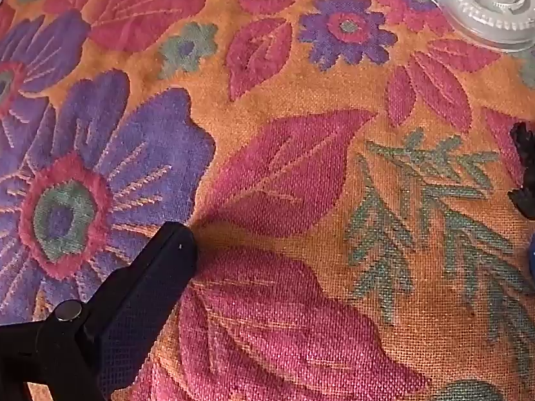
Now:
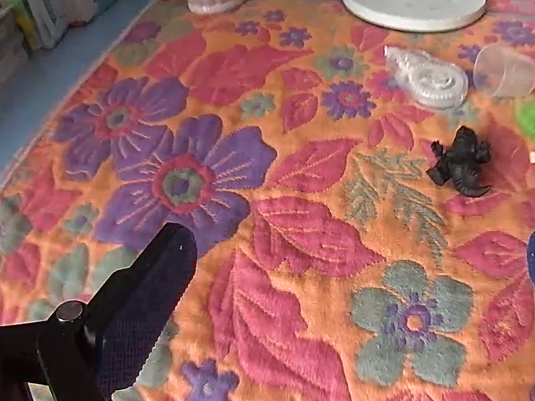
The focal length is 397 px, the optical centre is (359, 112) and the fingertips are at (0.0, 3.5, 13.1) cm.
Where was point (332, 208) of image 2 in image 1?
[322, 274]
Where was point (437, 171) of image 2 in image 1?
[529, 192]
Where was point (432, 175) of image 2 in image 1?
[517, 197]
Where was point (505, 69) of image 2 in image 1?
out of view
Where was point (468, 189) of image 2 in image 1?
out of view
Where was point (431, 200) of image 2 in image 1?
[512, 246]
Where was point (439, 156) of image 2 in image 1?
[528, 155]
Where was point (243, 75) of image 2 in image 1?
out of view
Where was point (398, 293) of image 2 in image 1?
out of view
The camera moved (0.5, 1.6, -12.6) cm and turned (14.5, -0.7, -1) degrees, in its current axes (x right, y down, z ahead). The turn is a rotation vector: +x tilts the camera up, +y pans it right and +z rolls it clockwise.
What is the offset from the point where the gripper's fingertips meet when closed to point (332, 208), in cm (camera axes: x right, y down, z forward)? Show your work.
Same point in image 1: (322, 274)
Lens distortion: small
Without the rotation = (322, 274) rotated by (-14.5, 0.7, 1) degrees = (317, 407)
Shift in y = 407 - 208 = 199 px
Pixels from centre = 407 - 112 = 295 px
Depth = (focal length × move down - pixels from centre × move ahead) / shift = (397 × 1.6 - 295 × (-12.6)) / 199 = (635.2 - (-3717)) / 199 = 4352.2 / 199 = 21.9 cm
Right of the camera = (x - centre x) × depth / focal length = (332 - 359) × 21.9 / 397 = -1.5 cm
Down from the camera = (y - centre y) × depth / focal length = (208 - 112) × 21.9 / 397 = 5.3 cm
From the fingertips = (right, down, depth) - fingertips = (-1.5, 5.3, 21.9) - (0.0, 3.5, 13.1) = (-1.5, 1.8, 8.8) cm
Between the fingers? no
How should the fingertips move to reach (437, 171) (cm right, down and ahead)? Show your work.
Same point in image 1: (529, 192)
Lens distortion: noticeable, but triangulation still works here
Without the rotation = (529, 192) rotated by (-14.5, 0.7, 1) degrees = (548, 309)
Shift in y = 309 - 171 = 138 px
Pixels from centre = 309 - 112 = 197 px
Depth = (focal length × move down - pixels from centre × move ahead) / shift = (397 × 1.6 - 197 × (-12.6)) / 138 = (635.2 - (-2482.2)) / 138 = 3117.4 / 138 = 22.6 cm
Right of the camera ≈ 4.6 cm
Down from the camera ≈ 3.4 cm
From the fingertips = (right, down, depth) - fingertips = (4.6, 3.4, 22.6) - (0.0, 3.5, 13.1) = (4.6, -0.1, 9.5) cm
Between the fingers? no
